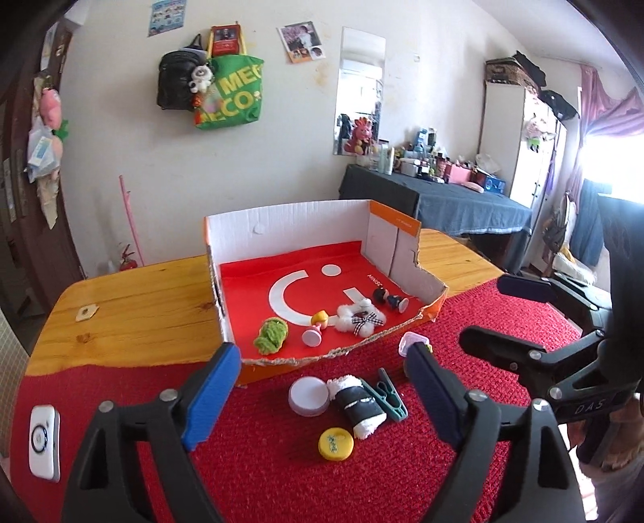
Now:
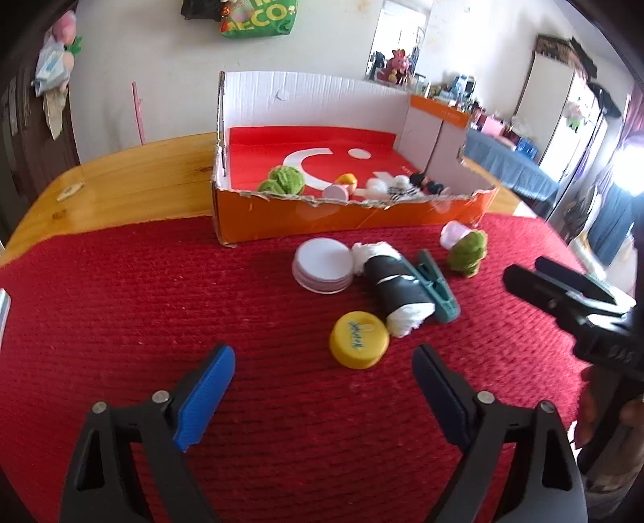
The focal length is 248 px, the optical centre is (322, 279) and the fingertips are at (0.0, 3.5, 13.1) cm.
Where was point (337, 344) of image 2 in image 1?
[322, 450]
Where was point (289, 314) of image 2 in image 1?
[290, 433]
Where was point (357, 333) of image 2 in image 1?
[333, 442]
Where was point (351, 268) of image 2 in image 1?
[327, 397]
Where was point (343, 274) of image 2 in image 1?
[322, 402]
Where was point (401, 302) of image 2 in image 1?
[360, 419]
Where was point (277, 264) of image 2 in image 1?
[278, 398]
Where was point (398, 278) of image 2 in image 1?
[358, 402]
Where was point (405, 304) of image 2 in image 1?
[363, 419]
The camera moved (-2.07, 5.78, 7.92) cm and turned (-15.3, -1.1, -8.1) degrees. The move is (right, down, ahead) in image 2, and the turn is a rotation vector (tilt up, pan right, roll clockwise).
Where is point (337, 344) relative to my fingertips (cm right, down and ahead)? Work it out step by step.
Same point in image 1: (322, 450)
Lens distortion: too large to triangulate
Depth ≈ 12.0 cm
Right of the camera ≈ 0.8 cm
Down from the camera ≈ 3.3 cm
From the fingertips = (right, down, depth) - fingertips = (0.8, 3.3, 12.0) - (0.0, 3.5, 13.1) = (0.8, -0.2, -1.1) cm
Would closing now pinch that exact spot? yes
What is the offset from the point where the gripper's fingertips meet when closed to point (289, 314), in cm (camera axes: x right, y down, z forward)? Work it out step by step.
Same point in image 1: (290, 433)
Lens distortion: too large to triangulate
Depth ≈ 13.8 cm
Right of the camera = (x - centre x) * depth / focal length = (289 - 322) * 13.8 / 248 = -1.8 cm
Down from the camera = (y - centre y) * depth / focal length = (314 - 279) * 13.8 / 248 = 1.9 cm
From the fingertips = (right, down, depth) - fingertips = (-1.8, 1.9, 13.8) - (0.0, 3.5, 13.1) = (-1.8, -1.6, 0.7) cm
Would closing now pinch that exact spot? maybe
